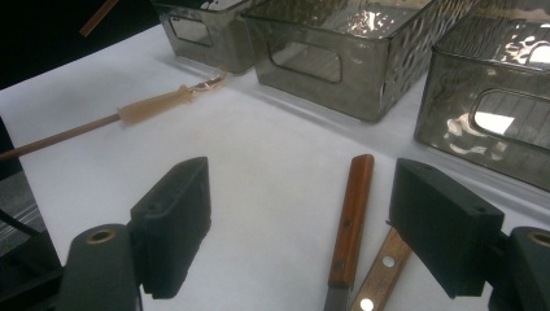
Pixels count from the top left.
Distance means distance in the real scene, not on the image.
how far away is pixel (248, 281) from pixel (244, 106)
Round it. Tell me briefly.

Straight-line distance, pixel (244, 106) to pixel (248, 281): 18 centimeters.

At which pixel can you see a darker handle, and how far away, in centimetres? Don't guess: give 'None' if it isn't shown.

(350, 220), 17 centimeters

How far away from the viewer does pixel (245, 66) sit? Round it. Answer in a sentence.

From where the picture was taken, pixel (245, 66) is about 34 centimeters away.

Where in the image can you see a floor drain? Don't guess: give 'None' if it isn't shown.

None

